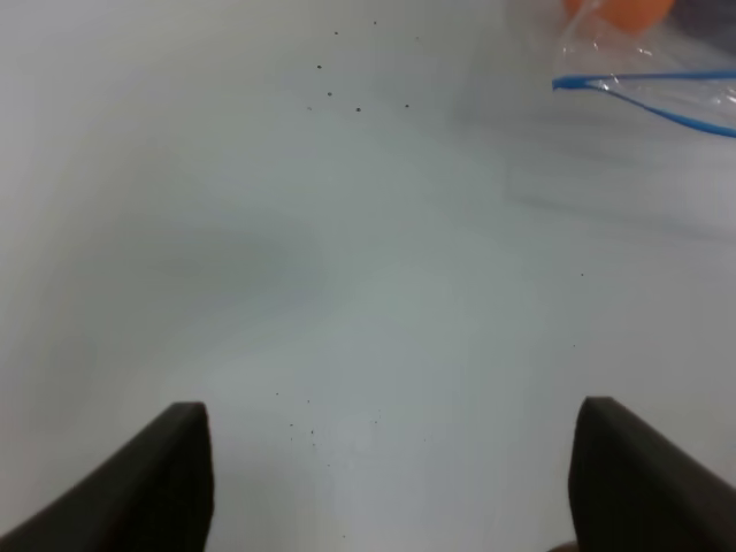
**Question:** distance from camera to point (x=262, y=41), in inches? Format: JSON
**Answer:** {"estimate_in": 20}

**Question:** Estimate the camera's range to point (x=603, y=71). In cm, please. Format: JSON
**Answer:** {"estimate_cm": 51}

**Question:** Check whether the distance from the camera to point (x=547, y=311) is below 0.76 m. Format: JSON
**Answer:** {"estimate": true}

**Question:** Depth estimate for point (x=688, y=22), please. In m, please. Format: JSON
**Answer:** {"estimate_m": 0.55}

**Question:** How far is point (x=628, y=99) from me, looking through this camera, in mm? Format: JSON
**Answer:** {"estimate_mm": 503}

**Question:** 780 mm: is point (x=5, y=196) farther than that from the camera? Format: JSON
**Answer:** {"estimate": false}

